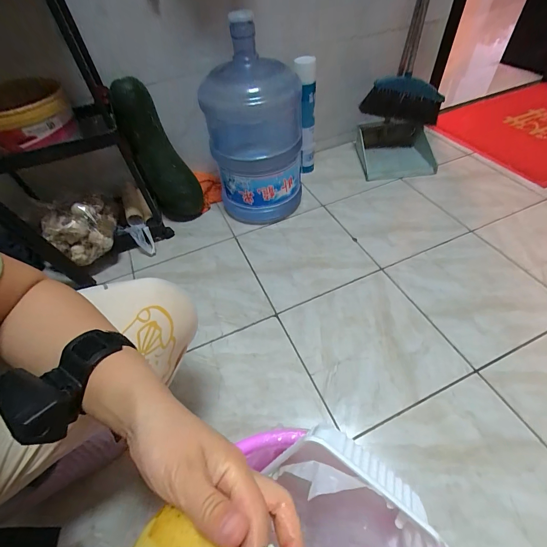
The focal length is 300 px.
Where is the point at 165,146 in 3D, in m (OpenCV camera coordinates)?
(-0.302, -0.354, 0.845)

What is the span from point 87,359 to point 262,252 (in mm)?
638

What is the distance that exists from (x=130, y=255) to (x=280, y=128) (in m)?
0.55

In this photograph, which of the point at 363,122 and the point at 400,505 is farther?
the point at 363,122

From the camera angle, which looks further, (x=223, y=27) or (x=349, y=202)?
(x=349, y=202)

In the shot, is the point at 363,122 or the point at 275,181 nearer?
the point at 275,181

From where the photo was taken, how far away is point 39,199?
30.04 inches

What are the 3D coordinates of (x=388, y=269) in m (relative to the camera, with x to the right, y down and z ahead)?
(0.301, -0.011, 0.793)

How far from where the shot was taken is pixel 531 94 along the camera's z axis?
1294 mm

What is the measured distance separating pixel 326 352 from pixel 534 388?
15.47 inches

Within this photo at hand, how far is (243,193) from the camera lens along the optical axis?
84.9cm

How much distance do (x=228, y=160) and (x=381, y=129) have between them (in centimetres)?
64.1

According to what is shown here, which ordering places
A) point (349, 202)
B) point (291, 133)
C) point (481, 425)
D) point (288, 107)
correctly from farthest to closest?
point (349, 202) > point (291, 133) > point (288, 107) > point (481, 425)

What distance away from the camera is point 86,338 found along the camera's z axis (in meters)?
0.26

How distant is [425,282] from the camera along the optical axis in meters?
0.73

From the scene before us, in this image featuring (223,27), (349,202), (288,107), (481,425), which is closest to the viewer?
(481,425)

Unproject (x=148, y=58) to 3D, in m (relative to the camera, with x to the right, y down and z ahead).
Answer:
(-0.311, -0.534, 0.752)

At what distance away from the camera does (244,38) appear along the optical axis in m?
0.64

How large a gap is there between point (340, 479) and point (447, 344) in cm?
51.9

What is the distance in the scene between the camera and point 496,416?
0.55 metres

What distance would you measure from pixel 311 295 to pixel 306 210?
1.099 feet

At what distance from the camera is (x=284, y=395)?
0.61m

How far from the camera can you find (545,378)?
0.58m
